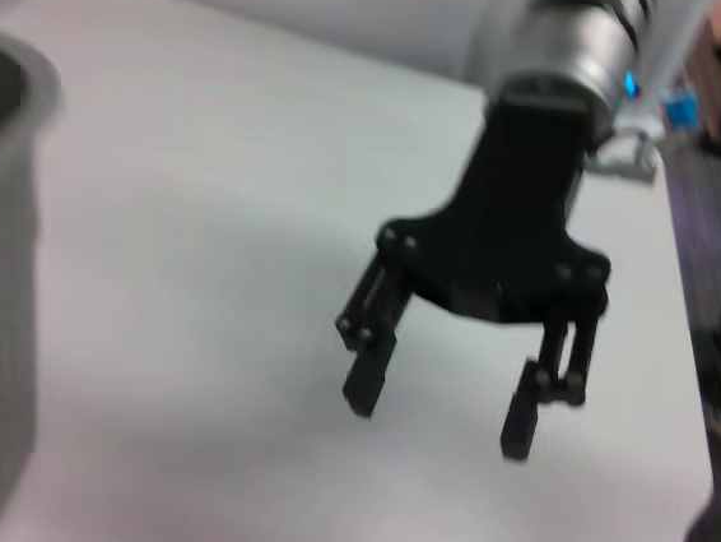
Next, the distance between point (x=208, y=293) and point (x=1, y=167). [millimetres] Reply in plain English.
The 3D distance between point (x=208, y=293) and point (x=1, y=167) comes to 243 millimetres.

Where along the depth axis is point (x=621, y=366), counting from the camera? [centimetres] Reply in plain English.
Point (x=621, y=366) appears at a camera distance of 48.9 centimetres.

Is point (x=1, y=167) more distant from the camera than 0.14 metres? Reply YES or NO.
YES

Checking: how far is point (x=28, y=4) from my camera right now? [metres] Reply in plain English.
From where the picture was taken, point (x=28, y=4) is about 0.659 metres away.

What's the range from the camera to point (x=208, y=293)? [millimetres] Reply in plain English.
Relative to the camera, point (x=208, y=293) sits at a depth of 456 millimetres.

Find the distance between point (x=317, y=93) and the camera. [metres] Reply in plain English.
Looking through the camera, point (x=317, y=93) is about 0.651 metres away.

